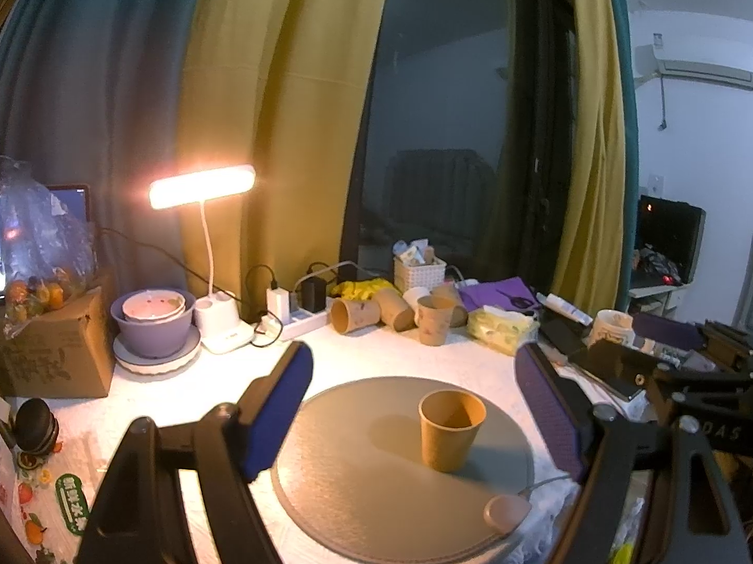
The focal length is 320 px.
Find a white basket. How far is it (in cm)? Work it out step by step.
Position in the image: (429, 277)
Edges: (394, 275), (445, 274)
Span in the image = √((445 − 394)² + (275 − 274)²) = 51 px
Actual span ≈ 11.8 cm
Depth = focal length × actual span ÷ span in the image = 320 × 11.8 ÷ 51 = 74.0 cm
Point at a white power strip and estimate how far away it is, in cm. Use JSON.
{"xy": [304, 321], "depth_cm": 59.7}
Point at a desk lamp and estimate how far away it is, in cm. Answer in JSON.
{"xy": [224, 333], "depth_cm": 51.2}
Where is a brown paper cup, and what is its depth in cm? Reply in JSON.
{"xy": [452, 418], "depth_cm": 34.1}
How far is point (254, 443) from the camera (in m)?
0.07
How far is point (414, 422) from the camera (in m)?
0.39
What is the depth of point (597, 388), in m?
0.45
